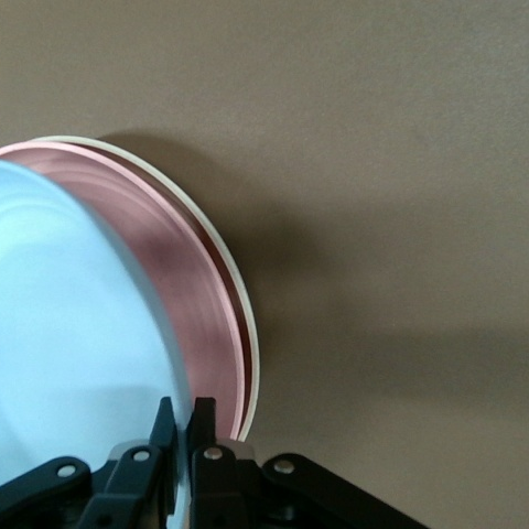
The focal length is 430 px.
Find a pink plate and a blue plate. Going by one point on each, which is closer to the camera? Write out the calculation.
Pink plate: at (182, 254), depth ≈ 18.4 cm
Blue plate: at (40, 349), depth ≈ 21.1 cm
Depths: 18.4 < 21.1
Answer: pink plate
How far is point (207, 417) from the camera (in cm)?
14.2
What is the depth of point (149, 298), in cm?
14.9
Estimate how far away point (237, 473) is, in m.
0.109
